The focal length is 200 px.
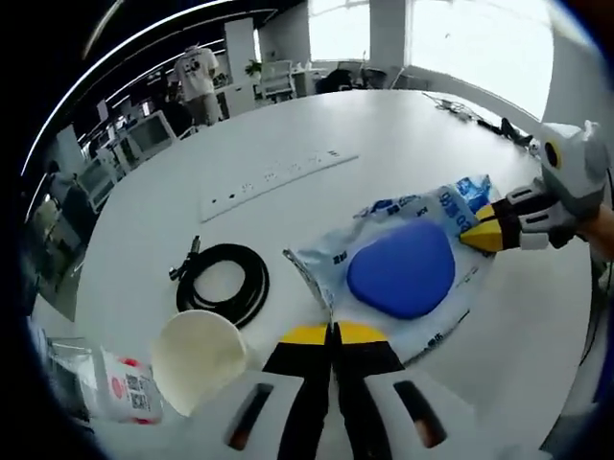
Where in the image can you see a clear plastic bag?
[384, 250]

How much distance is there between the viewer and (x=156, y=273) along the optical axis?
0.208m

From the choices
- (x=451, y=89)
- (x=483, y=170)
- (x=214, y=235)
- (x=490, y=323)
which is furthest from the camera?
(x=451, y=89)

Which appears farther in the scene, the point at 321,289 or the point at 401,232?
the point at 401,232

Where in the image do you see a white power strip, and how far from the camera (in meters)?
(279, 174), 0.325 meters

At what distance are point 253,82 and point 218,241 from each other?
2883mm

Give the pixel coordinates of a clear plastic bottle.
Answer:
(111, 395)

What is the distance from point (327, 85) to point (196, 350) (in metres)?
2.598

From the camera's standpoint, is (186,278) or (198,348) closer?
(198,348)

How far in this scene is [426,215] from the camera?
0.607ft

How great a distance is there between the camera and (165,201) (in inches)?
12.38

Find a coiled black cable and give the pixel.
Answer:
(225,281)

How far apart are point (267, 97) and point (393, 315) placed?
10.172 feet

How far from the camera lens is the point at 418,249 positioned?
0.157 metres

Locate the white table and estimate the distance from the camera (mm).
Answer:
[384,133], 427 mm

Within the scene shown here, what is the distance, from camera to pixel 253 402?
0.048 m

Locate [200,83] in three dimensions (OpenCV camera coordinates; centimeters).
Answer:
(-134.9, -161.9, 136.5)

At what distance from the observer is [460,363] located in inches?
5.19

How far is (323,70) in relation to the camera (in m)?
2.313

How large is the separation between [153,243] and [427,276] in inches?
14.97

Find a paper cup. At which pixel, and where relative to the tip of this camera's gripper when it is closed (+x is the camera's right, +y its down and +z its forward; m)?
[199, 355], offset (-0.076, 0.023, -0.034)

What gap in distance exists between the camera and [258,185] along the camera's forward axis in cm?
31.0

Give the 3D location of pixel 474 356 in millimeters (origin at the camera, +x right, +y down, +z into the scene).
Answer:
(144, 117, 133)
